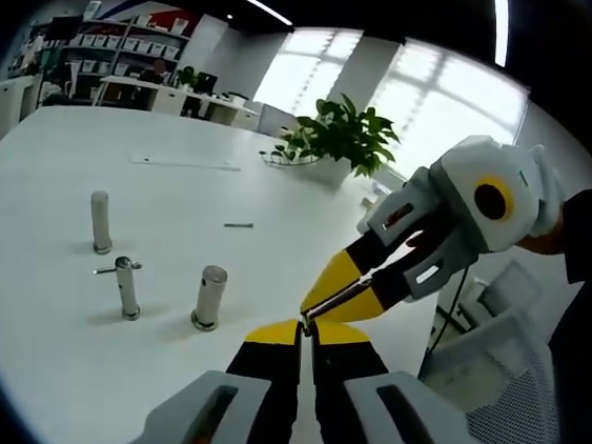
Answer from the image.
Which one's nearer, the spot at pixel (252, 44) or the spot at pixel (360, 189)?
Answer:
spot at pixel (360, 189)
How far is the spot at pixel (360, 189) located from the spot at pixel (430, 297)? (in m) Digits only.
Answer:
0.767
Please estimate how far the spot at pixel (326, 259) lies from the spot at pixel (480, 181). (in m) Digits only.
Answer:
0.305
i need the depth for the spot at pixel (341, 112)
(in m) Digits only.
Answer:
0.765
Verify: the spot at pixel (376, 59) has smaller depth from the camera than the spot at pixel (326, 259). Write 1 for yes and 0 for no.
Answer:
0
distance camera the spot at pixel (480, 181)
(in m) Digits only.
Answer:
0.087
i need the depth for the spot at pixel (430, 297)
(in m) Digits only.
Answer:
0.424
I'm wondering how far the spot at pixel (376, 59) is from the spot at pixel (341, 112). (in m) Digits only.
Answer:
2.555
